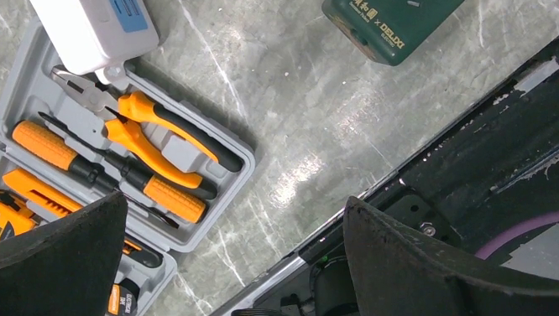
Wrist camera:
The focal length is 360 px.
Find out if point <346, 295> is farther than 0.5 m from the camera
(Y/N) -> N
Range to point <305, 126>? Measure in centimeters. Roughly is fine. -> 30 cm
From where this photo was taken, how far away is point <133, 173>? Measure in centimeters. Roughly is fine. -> 30 cm
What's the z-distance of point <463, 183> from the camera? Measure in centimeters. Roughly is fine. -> 31 cm
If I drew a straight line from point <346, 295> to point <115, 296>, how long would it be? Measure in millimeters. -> 234 mm
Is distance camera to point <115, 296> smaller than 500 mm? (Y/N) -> Y
